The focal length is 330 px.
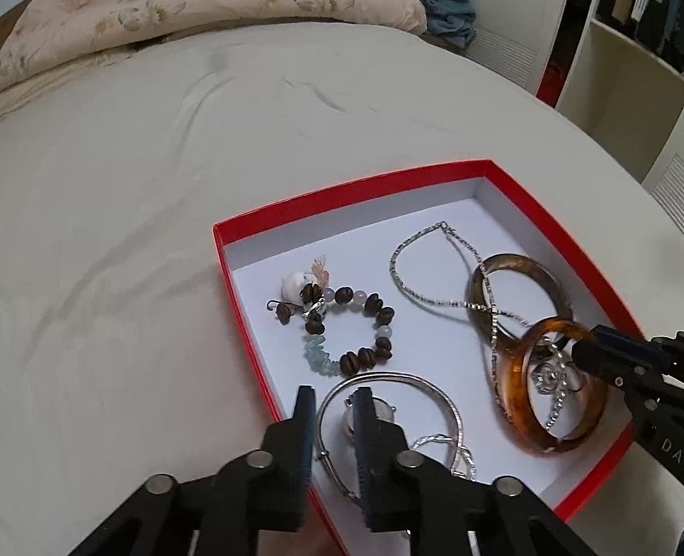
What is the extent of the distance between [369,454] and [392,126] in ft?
1.09

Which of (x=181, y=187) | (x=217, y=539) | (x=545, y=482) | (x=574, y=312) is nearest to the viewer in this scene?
(x=217, y=539)

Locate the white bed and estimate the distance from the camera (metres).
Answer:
(114,191), 0.236 metres

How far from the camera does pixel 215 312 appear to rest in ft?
0.56

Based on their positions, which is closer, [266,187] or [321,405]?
[321,405]

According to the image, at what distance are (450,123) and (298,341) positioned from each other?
1.100 ft

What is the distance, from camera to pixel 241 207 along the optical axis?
0.23 m

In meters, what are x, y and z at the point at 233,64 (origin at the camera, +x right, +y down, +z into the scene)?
(-0.192, -0.397, 0.480)

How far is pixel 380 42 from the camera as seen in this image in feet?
2.24

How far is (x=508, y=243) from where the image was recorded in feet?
0.71

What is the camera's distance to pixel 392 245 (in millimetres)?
206

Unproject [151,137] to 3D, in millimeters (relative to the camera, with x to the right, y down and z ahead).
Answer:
(-211, -165, 298)

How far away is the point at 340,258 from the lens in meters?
0.20

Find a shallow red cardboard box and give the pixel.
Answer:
[241,279]

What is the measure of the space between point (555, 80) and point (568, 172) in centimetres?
120.0

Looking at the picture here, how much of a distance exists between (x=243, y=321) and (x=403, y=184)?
5.22 inches

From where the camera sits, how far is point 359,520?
0.366ft

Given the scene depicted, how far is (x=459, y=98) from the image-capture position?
43.6cm

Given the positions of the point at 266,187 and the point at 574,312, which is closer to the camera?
the point at 574,312

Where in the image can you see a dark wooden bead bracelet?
(353, 333)

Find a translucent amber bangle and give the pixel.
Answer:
(559,386)
